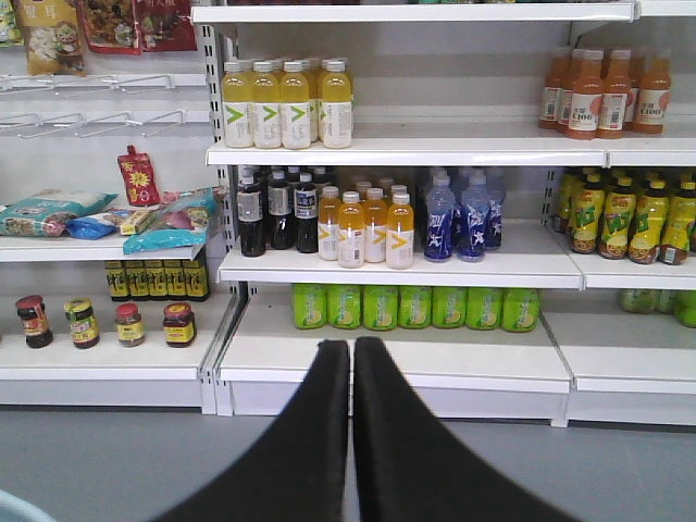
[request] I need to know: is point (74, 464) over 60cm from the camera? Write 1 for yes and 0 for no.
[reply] 1
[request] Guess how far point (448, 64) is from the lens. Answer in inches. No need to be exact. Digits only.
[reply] 57
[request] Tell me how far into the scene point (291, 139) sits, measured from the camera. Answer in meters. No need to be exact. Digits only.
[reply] 1.22
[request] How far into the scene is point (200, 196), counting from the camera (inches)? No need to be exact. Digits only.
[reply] 62
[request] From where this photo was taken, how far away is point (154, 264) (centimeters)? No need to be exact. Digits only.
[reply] 163
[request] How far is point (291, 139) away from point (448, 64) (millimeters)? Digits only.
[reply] 523
